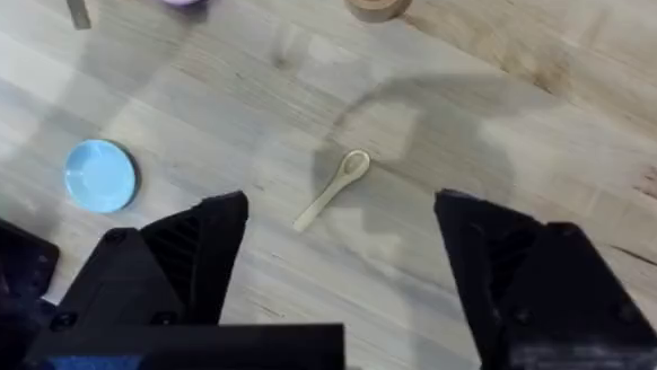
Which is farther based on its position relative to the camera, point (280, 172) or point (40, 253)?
point (40, 253)

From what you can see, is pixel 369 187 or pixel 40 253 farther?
pixel 40 253

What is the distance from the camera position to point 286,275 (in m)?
0.455

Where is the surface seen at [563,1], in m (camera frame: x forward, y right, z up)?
(0.368, 0.216, 0.168)

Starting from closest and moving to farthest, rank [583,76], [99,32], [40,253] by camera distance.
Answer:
1. [583,76]
2. [99,32]
3. [40,253]

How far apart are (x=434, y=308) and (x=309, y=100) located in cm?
25.6

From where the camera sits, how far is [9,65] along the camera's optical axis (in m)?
0.439

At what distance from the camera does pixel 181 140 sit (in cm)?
43.6

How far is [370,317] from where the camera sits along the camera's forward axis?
0.455 metres

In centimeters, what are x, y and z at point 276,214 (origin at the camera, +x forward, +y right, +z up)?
(44.2, -5.6, -3.2)

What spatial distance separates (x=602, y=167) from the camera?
39.4 centimetres

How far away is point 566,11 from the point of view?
1.212ft

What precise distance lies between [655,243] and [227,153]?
44.0 centimetres

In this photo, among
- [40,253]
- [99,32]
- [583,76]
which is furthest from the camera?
[40,253]

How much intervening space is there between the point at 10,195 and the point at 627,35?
0.656 m

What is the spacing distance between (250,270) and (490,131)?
0.291 metres

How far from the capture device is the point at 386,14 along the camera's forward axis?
359 mm

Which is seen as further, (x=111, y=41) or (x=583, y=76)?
(x=111, y=41)

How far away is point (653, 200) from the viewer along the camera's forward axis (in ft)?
1.297

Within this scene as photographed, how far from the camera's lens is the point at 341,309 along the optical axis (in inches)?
17.98

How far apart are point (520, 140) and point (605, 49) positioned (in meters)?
0.110

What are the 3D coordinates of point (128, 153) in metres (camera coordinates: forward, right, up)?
(0.446, -0.214, 0.033)

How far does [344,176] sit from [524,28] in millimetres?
220
